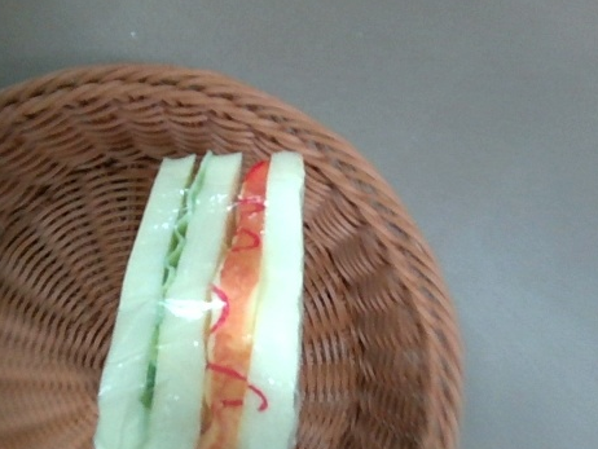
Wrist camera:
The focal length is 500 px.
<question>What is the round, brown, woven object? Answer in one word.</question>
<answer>Basket</answer>
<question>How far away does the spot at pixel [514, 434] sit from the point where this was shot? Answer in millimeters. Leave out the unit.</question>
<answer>287</answer>
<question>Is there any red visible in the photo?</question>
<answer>Yes, there is.</answer>
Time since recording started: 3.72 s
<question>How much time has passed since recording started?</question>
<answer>3.72 seconds have passed since recording started.</answer>
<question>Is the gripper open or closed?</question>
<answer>The gripper can't be seen in this photo, so there's no way to tell.</answer>
